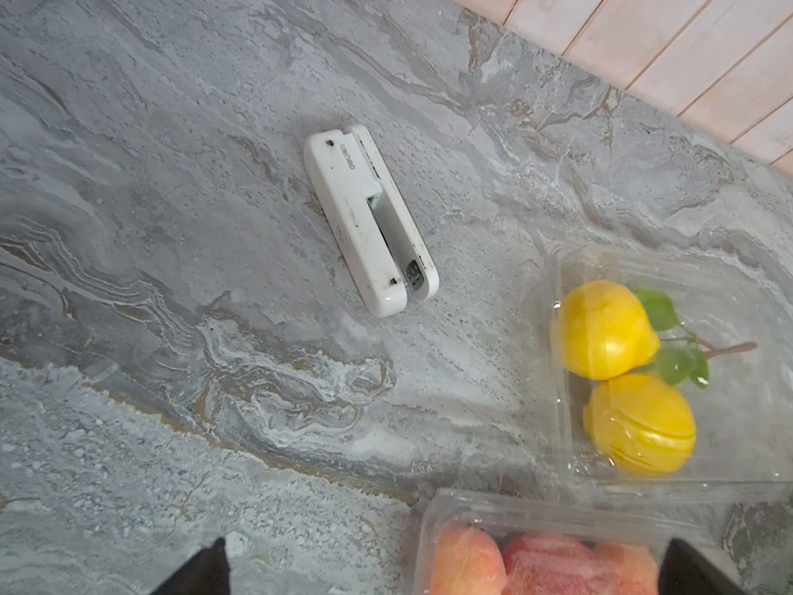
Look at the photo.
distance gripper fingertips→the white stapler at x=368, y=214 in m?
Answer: 0.185 m
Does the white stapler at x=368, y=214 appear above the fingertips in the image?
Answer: yes
